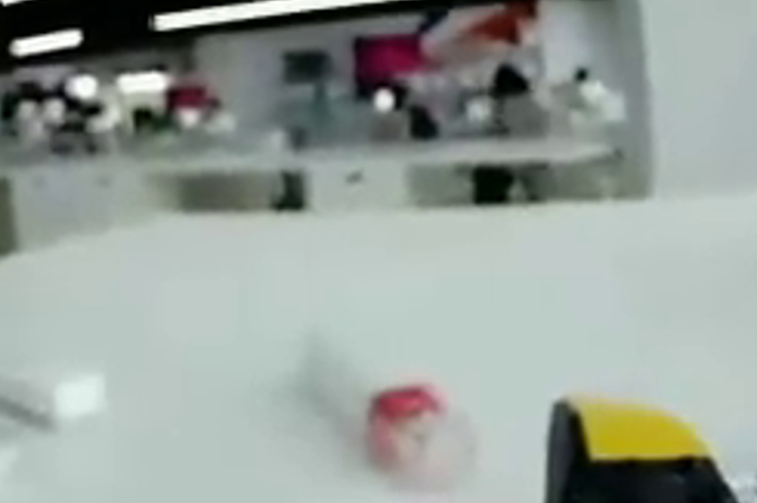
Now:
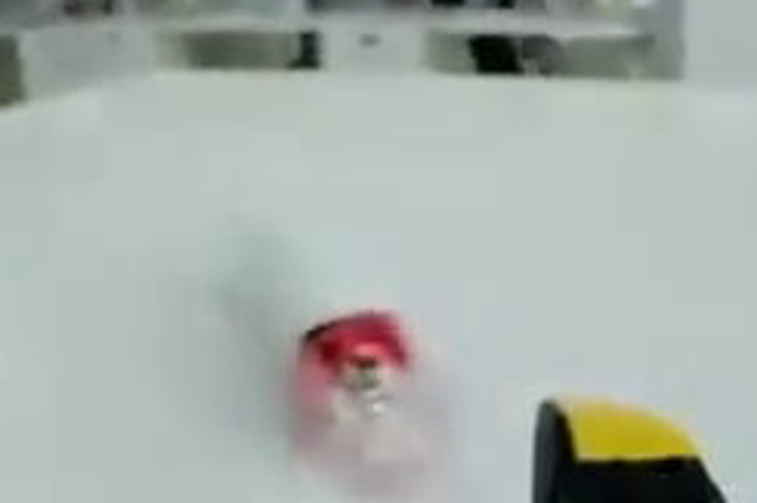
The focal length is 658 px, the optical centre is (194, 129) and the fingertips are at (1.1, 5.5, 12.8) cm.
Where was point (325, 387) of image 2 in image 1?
[389, 433]
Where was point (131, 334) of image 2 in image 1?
[232, 422]
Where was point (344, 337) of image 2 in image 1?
[397, 402]
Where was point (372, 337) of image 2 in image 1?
[421, 399]
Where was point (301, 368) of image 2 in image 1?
[371, 422]
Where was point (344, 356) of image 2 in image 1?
[398, 414]
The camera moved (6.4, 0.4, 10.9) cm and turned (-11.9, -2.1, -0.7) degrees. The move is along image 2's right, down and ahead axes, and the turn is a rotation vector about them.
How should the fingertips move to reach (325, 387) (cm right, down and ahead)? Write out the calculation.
In image 1: (389, 433)
Lens distortion: too large to triangulate
Depth by eye ≈ 20.0 cm
Right of the camera ≈ 4.3 cm
Down from the camera ≈ 8.4 cm
Offset = (right, down, depth) − fingertips = (4.3, 8.4, 20.0) − (1.1, 5.5, 12.8) = (3.2, 2.9, 7.2) cm
Would the fingertips close on that exact spot? no
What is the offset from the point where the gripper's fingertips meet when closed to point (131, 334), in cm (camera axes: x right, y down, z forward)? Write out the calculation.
In image 1: (232, 422)
Lens distortion: large, but it has little effect on this depth
Corrected for the turn = (232, 422) rotated by (11.9, 2.1, 0.7) degrees = (250, 271)
Disparity in x = 250 − 131 = 119 px
Pixels from centre = 250 − 194 = 56 px
Depth = (focal length × move right − pixels from centre × move ahead) ÷ disparity = (658 × 6.4 − 56 × 10.9) ÷ 119 = (4211.2 − 610.4) ÷ 119 = 3600.8 ÷ 119 = 30.3 cm
Right of the camera ≈ -3.0 cm
Down from the camera ≈ 9.9 cm
Offset = (right, down, depth) − fingertips = (-3.0, 9.9, 30.3) − (1.1, 5.5, 12.8) = (-4.1, 4.4, 17.5) cm
Would the fingertips close on that exact spot? no
